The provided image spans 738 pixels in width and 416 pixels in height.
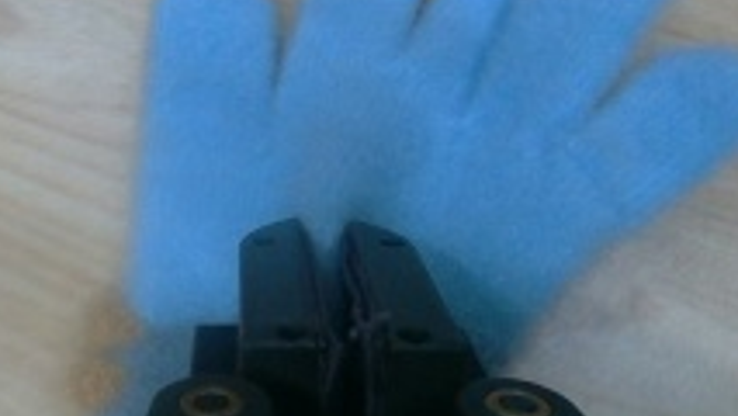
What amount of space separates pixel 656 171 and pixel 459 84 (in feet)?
0.10

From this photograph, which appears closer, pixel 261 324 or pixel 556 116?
pixel 261 324

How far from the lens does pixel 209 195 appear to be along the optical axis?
10.4 cm

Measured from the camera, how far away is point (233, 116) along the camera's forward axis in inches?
4.31

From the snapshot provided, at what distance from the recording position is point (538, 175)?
0.11 metres

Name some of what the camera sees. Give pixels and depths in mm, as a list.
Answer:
- blue glove (455,98): 115 mm

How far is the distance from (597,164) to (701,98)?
0.058ft

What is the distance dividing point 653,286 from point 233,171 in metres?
0.07

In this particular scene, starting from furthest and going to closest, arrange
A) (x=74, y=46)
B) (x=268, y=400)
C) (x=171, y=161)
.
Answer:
1. (x=74, y=46)
2. (x=171, y=161)
3. (x=268, y=400)

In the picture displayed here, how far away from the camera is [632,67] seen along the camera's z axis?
4.90 inches

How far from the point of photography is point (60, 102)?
0.13 meters

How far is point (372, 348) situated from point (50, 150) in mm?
75

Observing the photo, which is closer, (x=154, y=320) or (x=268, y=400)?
(x=268, y=400)

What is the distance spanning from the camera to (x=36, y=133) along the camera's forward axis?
124mm

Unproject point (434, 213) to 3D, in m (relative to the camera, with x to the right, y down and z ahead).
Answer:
(0.009, 0.001, 0.110)

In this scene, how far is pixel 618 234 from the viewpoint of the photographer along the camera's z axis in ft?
0.40

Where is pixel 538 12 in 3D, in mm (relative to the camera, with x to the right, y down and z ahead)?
(24, -29, 118)

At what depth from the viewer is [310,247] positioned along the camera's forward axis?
9.7 cm
